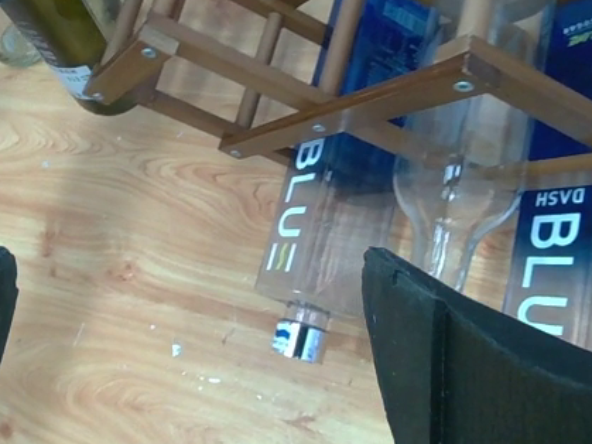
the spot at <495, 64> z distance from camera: 25.5 cm
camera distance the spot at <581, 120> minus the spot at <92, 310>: -23.7 cm
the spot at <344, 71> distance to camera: 35.1 cm
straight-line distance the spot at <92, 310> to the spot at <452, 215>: 33.7 cm
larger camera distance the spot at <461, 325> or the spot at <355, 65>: The spot at <355, 65>
